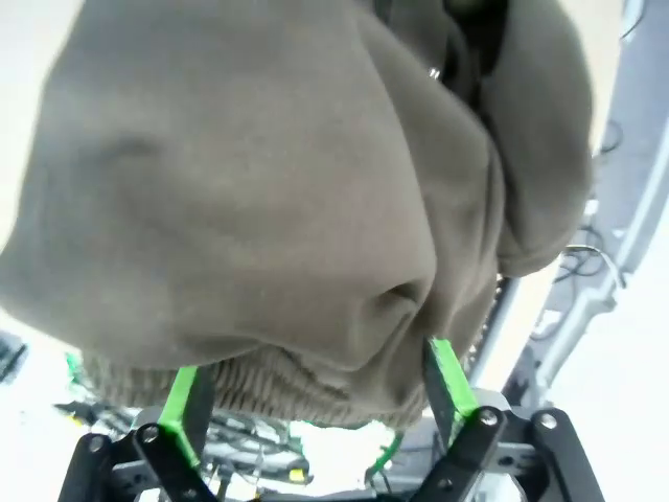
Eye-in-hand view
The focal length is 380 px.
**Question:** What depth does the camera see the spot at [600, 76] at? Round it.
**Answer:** About 24 centimeters.

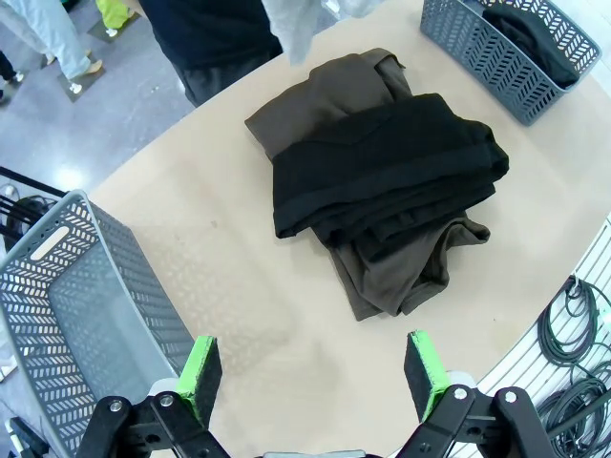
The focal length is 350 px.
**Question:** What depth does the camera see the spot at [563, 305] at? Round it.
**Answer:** About 55 centimeters.

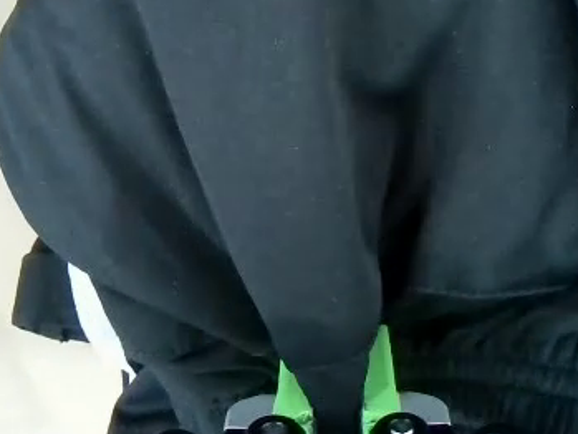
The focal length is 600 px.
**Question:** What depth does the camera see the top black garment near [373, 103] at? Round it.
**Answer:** About 11 centimeters.

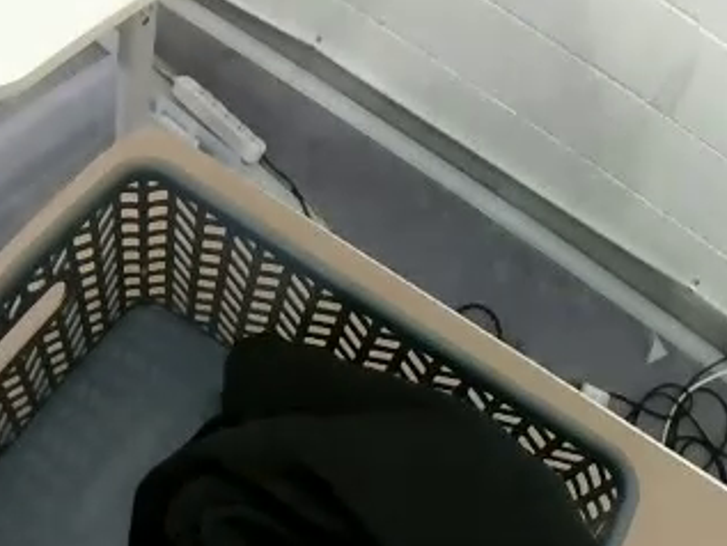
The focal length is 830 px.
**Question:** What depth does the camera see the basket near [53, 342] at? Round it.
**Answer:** About 43 centimeters.

